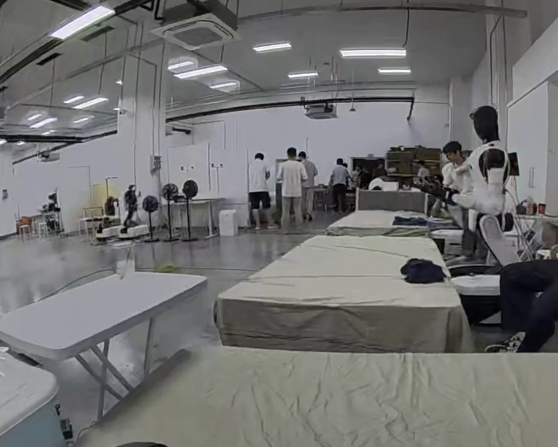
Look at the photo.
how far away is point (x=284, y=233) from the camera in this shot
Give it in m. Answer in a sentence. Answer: The distance from the camera to point (x=284, y=233) is 6.6 m.
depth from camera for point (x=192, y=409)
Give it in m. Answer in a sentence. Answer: The image puts point (x=192, y=409) at a depth of 0.8 m.
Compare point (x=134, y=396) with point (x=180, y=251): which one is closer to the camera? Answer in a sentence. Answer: Of the two, point (x=134, y=396) and point (x=180, y=251), the one nearest the camera is point (x=134, y=396).
